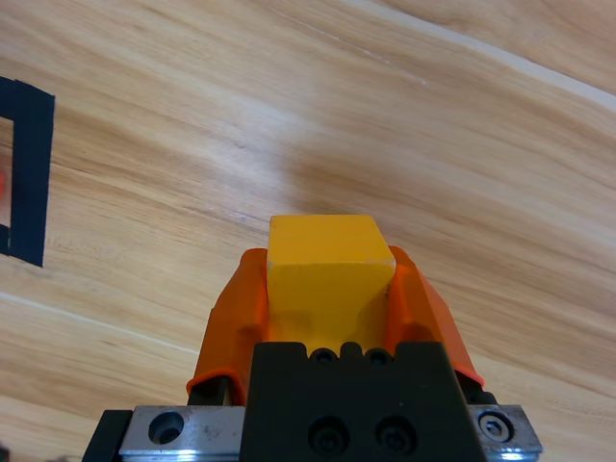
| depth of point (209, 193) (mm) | 202 |
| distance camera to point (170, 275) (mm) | 224 |
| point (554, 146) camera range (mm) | 185 |
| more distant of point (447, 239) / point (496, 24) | point (447, 239) |
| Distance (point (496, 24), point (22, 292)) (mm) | 299 |
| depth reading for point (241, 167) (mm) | 196 |
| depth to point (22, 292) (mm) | 233 |
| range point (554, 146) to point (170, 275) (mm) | 218 |
